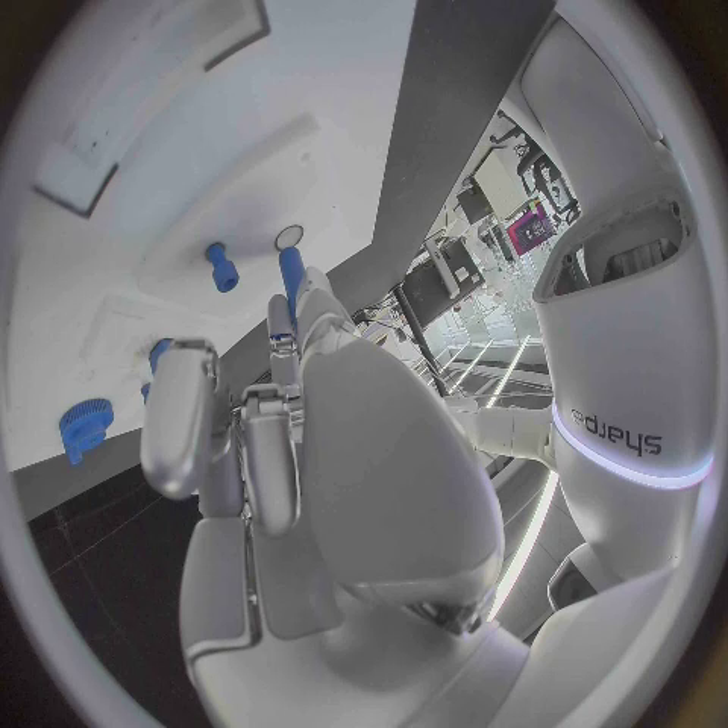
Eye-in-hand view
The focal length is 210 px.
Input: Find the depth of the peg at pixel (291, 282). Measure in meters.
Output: roughly 0.132 meters
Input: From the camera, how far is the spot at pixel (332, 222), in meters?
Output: roughly 0.150 meters
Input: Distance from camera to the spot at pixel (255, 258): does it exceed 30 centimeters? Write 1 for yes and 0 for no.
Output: 0
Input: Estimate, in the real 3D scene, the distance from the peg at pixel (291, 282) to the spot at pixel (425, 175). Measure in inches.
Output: roughly 6.2 inches
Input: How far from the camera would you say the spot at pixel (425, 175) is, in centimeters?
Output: roughly 16.4 centimeters
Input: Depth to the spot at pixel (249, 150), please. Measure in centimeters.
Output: roughly 6.1 centimeters
